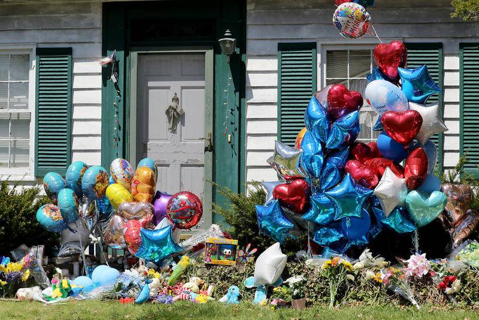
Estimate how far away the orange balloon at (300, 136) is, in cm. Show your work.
Opposite edges: (304, 126), (296, 148)
Actual size ~ 23.7 cm
Size in the image = sqrt((304 - 296)**2 + (148 - 126)**2) = 23 px
Focal length ~ 1310 px
Depth = focal length * actual size / size in the image = 1310 * 23.7 / 23 = 1349.9 cm
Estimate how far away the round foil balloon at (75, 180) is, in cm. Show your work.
Opposite edges: (84, 162), (76, 194)
Actual size ~ 34.9 cm
Size in the image = sqrt((84 - 76)**2 + (194 - 162)**2) = 33 px
Depth = focal length * actual size / size in the image = 1310 * 34.9 / 33 = 1385.4 cm
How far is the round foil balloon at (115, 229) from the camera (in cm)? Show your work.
Opposite edges: (115, 214), (115, 248)
Actual size ~ 34.8 cm
Size in the image = 248 - 214 = 34 px
Depth = focal length * actual size / size in the image = 1310 * 34.8 / 34 = 1340.8 cm
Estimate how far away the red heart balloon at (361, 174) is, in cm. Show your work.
Opposite edges: (345, 164), (378, 183)
Actual size ~ 34.4 cm
Size in the image = sqrt((378 - 345)**2 + (183 - 164)**2) = 38 px
Depth = focal length * actual size / size in the image = 1310 * 34.4 / 38 = 1185.9 cm
